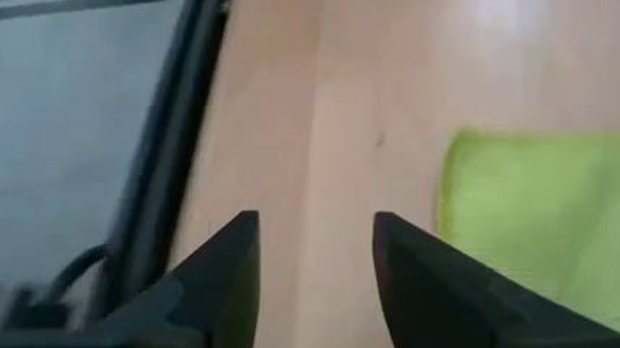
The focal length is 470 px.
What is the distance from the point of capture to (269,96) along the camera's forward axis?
206mm

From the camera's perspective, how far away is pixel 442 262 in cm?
8.4

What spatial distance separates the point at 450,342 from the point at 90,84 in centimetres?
150.2

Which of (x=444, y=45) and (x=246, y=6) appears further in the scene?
(x=246, y=6)

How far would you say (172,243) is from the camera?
17.7cm

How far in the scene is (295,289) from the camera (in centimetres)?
16.0

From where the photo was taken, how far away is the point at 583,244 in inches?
6.03

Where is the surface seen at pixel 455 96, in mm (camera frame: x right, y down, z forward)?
(57, -31, 190)

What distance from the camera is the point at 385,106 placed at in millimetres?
193

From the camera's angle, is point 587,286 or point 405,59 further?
point 405,59

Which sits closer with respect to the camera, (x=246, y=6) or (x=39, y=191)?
(x=246, y=6)

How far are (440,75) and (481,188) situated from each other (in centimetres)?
5.4

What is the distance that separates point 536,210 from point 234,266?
120 mm

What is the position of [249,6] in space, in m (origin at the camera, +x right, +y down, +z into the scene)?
(-0.032, -0.087, 0.241)

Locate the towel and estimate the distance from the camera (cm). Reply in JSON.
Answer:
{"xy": [597, 230], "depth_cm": 15.5}

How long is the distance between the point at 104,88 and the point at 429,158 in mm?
1375

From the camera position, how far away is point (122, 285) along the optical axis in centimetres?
16.7

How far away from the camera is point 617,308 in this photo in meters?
0.143
